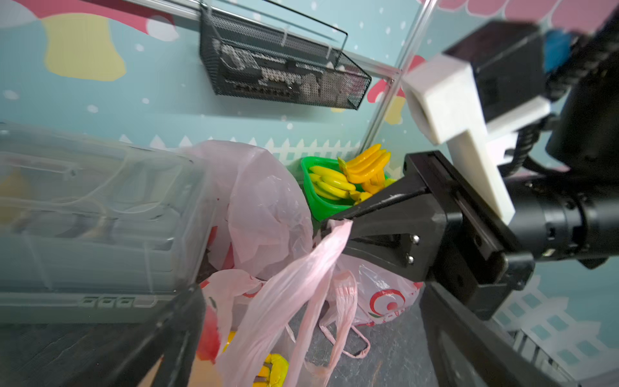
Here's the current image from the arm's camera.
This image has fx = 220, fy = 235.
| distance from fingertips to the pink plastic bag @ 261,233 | 30.2 centimetres |
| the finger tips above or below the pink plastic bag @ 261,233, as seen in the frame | below |
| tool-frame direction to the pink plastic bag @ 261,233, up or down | down |
